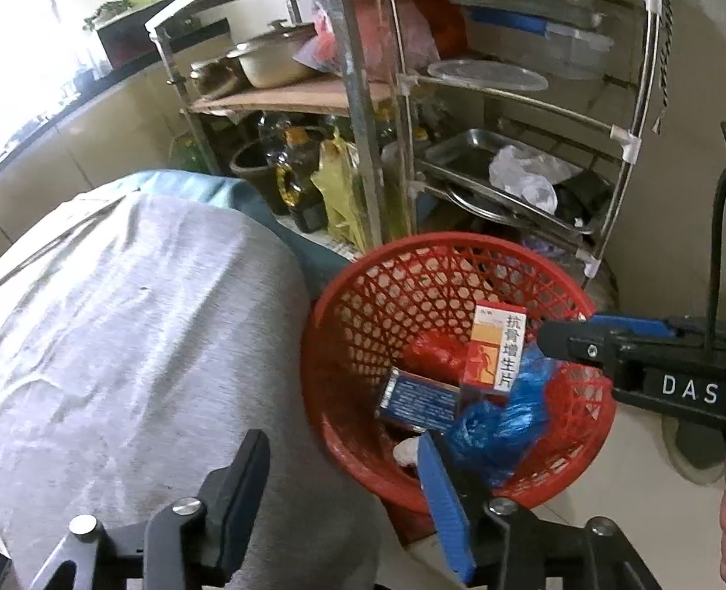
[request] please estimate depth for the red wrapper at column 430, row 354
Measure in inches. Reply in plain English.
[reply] From where the picture was taken, the red wrapper at column 430, row 354 is about 13.7 inches away.
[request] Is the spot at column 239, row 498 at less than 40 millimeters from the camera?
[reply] no
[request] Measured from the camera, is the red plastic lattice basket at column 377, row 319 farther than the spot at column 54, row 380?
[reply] yes
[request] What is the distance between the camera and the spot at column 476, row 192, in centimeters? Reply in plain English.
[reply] Seen from the camera, the spot at column 476, row 192 lies at a depth of 51.2 centimeters.
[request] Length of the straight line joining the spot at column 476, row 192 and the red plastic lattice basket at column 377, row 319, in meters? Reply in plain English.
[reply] Measured in 3D, the distance from the spot at column 476, row 192 to the red plastic lattice basket at column 377, row 319 is 0.296 meters.
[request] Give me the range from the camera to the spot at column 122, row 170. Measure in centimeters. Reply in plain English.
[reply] The distance from the camera to the spot at column 122, row 170 is 121.7 centimeters.
